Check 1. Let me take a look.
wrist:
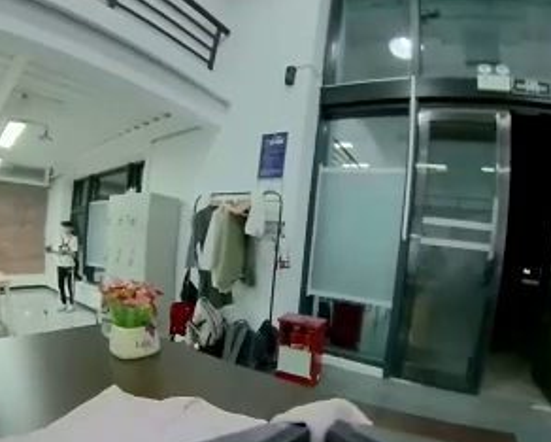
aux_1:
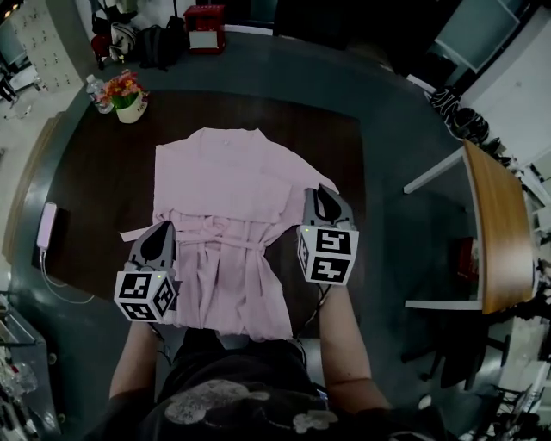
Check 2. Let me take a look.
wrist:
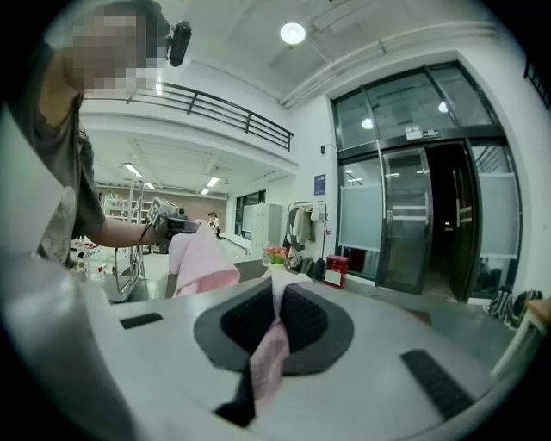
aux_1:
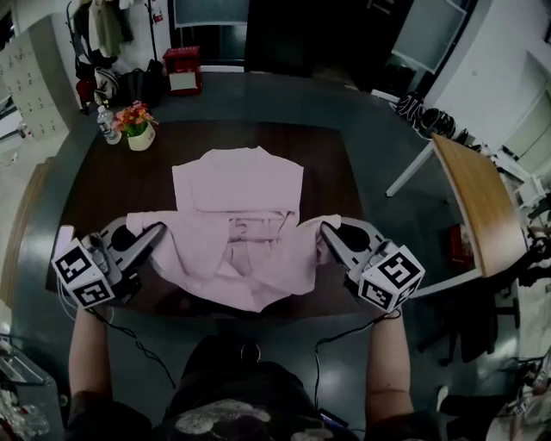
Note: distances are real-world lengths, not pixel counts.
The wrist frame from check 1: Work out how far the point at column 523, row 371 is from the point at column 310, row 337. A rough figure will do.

Roughly 2.3 m in a straight line.

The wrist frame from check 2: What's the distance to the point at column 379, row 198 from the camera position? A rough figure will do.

Estimated at 2.0 m.

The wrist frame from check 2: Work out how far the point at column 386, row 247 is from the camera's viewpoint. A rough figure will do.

Close to 1.8 m.

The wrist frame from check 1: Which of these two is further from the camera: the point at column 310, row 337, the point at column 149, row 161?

The point at column 149, row 161 is further.

